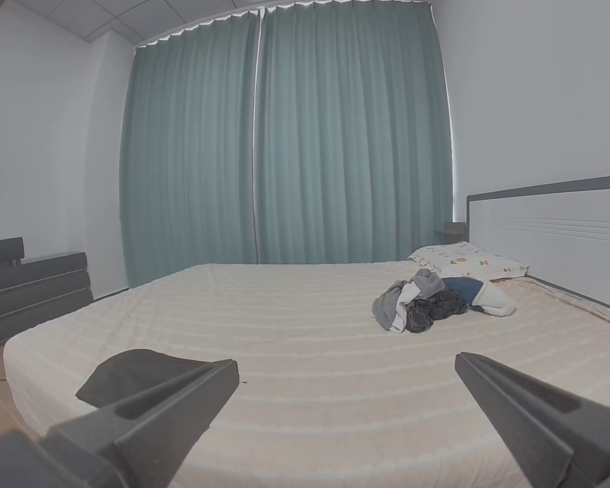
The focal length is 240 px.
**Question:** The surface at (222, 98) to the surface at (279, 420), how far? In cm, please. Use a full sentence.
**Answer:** Going straight from the surface at (222, 98) to the surface at (279, 420) covers 241.6 centimetres.

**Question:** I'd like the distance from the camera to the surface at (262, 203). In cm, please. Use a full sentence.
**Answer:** From the lens, the surface at (262, 203) is about 204.1 centimetres away.

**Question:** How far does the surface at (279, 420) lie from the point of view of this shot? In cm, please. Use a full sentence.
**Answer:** The surface at (279, 420) has a depth from the camera of 35.3 centimetres.

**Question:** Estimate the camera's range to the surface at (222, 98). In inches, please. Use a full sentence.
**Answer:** Relative to the camera, the surface at (222, 98) sits at a depth of 78.2 inches.

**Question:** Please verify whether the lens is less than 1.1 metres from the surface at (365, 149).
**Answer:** No.

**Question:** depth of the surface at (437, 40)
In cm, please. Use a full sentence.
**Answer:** The camera sees the surface at (437, 40) at a depth of 156.6 centimetres.

